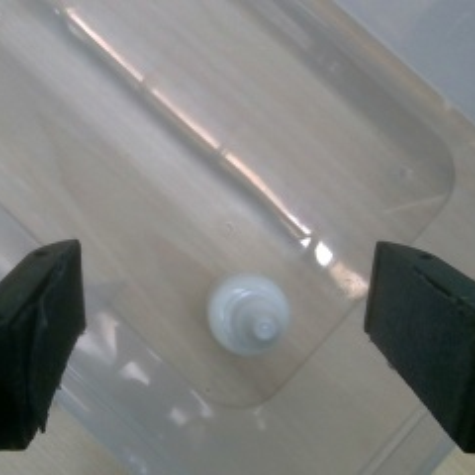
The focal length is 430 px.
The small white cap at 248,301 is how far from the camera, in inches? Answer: 8.5 inches
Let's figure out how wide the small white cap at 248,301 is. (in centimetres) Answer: 3.9 centimetres
